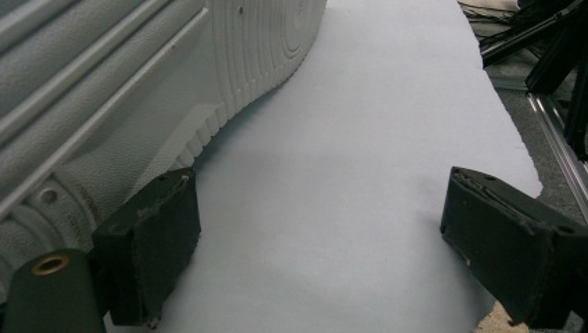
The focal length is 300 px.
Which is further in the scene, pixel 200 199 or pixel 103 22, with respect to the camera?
pixel 200 199

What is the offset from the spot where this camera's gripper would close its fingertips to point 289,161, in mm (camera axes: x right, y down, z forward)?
(-11, -8, 9)

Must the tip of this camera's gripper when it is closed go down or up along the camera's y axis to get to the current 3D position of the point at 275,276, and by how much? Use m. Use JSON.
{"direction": "down", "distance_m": 0.027}

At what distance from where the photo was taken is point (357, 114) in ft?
0.46

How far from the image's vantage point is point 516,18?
1.05 meters

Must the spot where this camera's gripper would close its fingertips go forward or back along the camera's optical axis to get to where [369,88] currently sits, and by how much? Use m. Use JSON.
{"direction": "forward", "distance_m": 0.039}

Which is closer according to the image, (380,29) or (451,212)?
(451,212)

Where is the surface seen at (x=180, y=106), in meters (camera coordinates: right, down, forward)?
(-0.033, -0.018, 0.089)

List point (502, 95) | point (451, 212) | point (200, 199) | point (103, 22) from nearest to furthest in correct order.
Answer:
point (103, 22), point (451, 212), point (200, 199), point (502, 95)

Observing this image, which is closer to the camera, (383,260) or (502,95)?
(383,260)

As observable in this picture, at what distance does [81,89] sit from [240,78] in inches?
2.30

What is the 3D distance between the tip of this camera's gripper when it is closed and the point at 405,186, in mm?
33

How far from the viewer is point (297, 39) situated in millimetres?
150

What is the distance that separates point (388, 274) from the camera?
3.65 inches

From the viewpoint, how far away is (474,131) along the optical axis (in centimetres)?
13.1

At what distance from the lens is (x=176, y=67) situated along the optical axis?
82 mm

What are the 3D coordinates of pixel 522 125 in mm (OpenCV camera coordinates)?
(776, -137, 1014)

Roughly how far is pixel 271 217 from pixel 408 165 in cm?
5.8

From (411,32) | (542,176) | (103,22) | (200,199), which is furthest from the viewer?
(542,176)

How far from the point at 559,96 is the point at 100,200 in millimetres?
1441

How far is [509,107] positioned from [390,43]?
3.776ft

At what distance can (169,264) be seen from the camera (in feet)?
0.23

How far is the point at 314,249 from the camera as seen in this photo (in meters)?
0.10

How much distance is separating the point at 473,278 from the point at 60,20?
0.11 m

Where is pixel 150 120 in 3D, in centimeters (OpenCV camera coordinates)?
(-3.8, -1.2, 8.0)

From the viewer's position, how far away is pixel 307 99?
0.480 feet

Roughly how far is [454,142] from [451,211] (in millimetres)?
54
